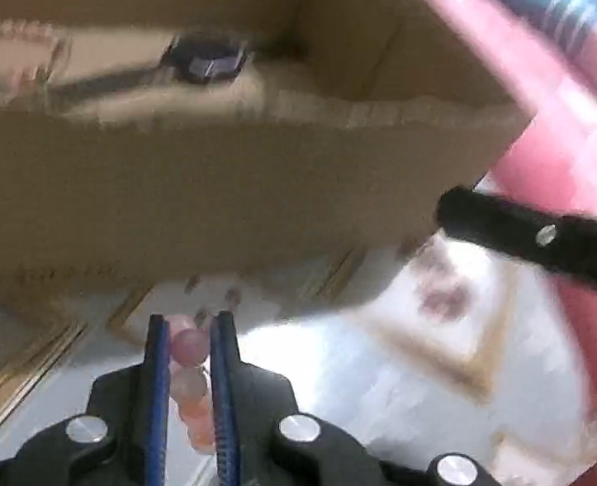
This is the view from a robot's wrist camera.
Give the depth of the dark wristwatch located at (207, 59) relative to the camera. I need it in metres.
Maybe 0.31 metres.
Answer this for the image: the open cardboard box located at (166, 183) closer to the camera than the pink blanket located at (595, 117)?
Yes
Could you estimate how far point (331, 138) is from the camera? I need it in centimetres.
About 17 centimetres.
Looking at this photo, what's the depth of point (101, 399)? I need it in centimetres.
The depth is 8 centimetres.
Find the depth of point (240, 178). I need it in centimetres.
Looks like 17 centimetres.
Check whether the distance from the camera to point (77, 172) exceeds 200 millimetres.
No
